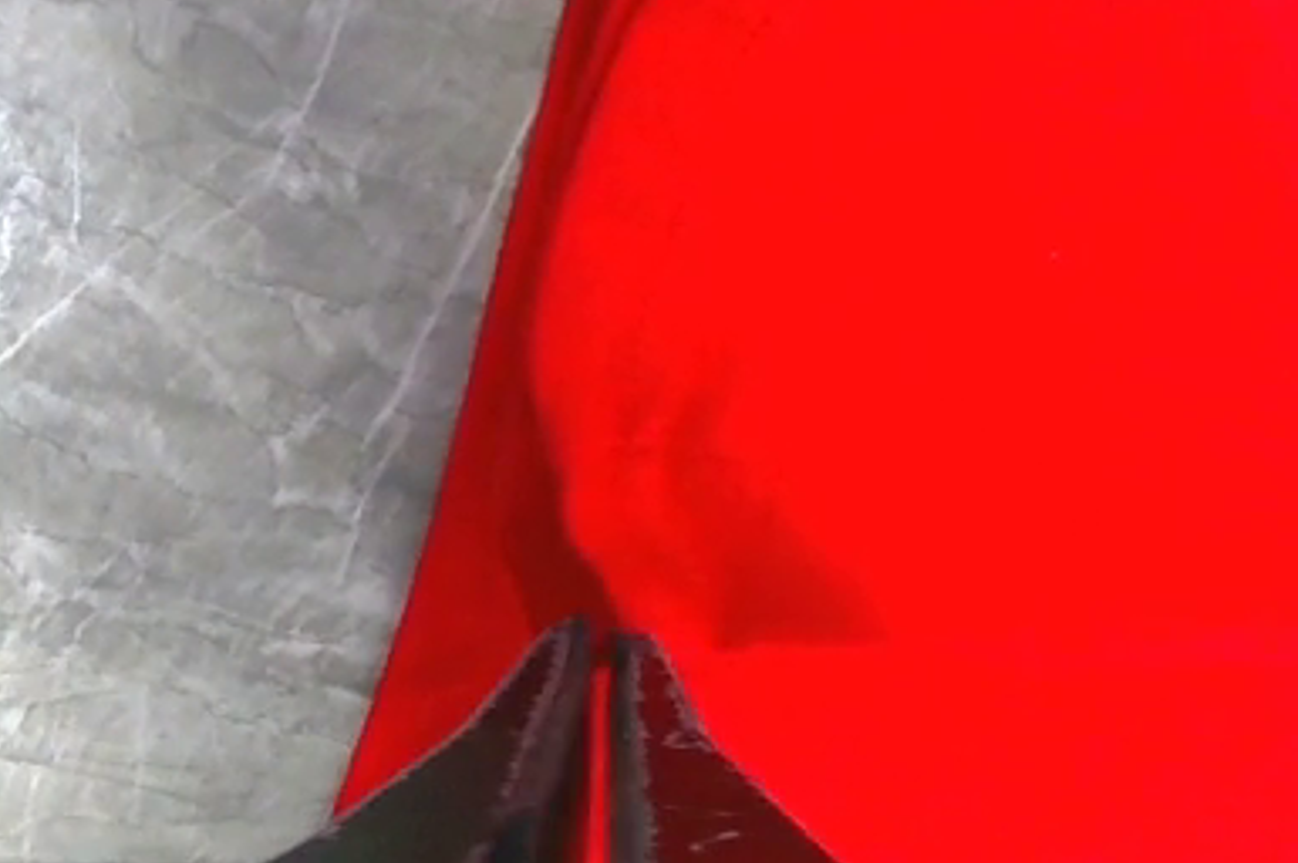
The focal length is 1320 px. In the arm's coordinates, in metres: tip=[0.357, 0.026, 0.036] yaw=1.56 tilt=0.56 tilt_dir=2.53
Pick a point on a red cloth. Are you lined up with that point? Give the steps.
Red cloth: at (1110, 325)
Where the gripper would land: (550, 571)
Gap right in the picture ≈ 0.080 m
Gap up in the picture ≈ 0.025 m
Picture right, in the arm's axes = (cos(yaw), sin(yaw)) = (cos(1.56), sin(1.56)) = (0.011, 1.000)
Picture up, in the arm's axes = (-sin(yaw), cos(yaw)) = (-1.000, 0.011)
Move = gap right · picture right + gap up · picture up = 0.080 · (0.011, 1.000) + 0.025 · (-1.000, 0.011) = (-0.024, 0.080) m
Goal = tip + move = (0.357, 0.026) + (-0.024, 0.080) = (0.333, 0.106) m
Length of the move = √((-0.024)² + 0.080²) = 0.084 m
Lined up (within 0.02 m)? 0.084 ≥ 0.02, so no
